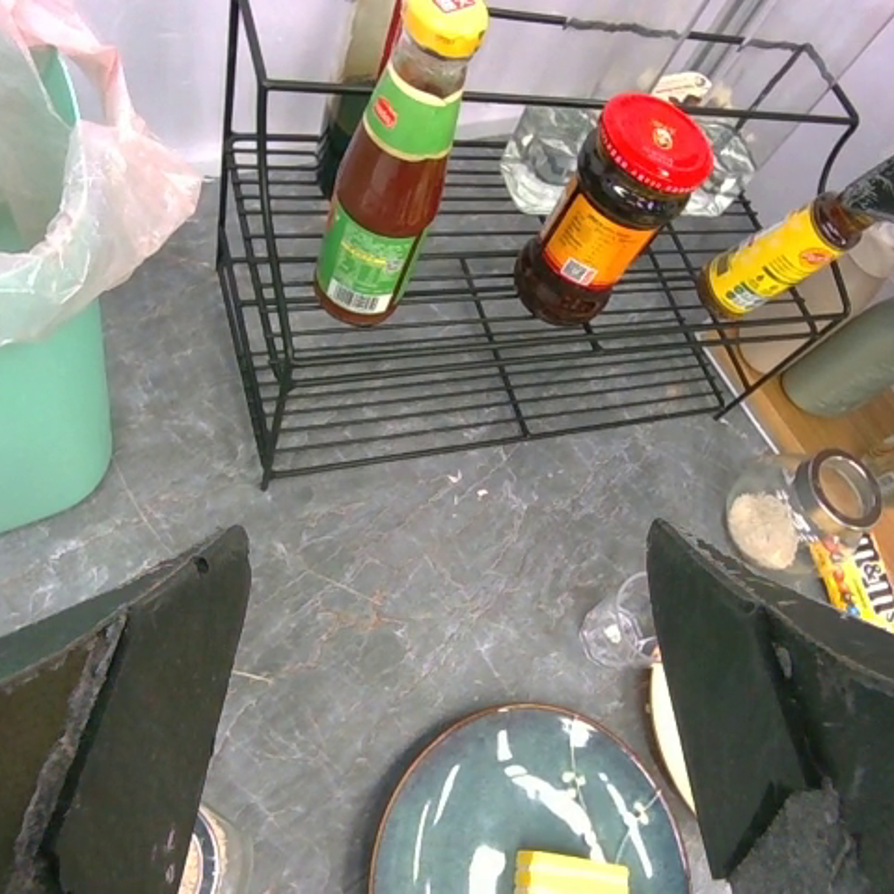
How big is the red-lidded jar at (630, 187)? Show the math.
Real size ≈ 14.1 cm
Opposite edges: (552, 323), (676, 108)
Size in the image = √((676 − 552)² + (323 − 108)²) = 248 px
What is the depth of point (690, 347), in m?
0.716
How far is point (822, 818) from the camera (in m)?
0.079
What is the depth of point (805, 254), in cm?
44.6
